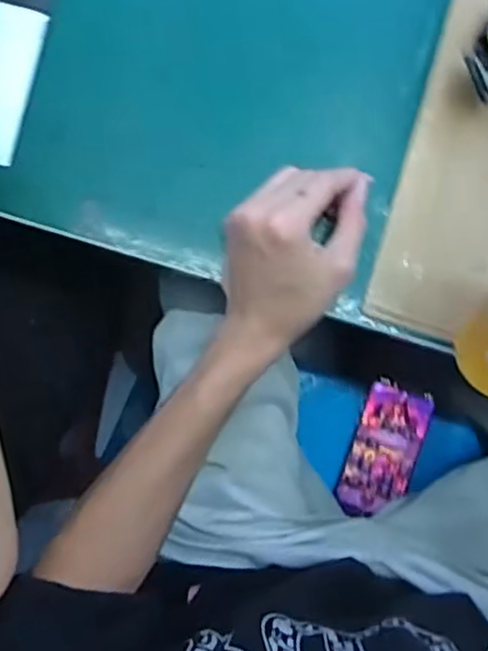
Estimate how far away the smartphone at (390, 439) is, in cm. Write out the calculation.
Edges: (405, 389), (360, 517)
Real span across the view: about 14.8 cm
Apparent span = sqrt((405 - 360)^2 + (517 - 389)^2) = 136 px
Focal length: about 670 px
Depth = focal length * real span / apparent span = 670 * 14.8 / 136 = 72.9 cm
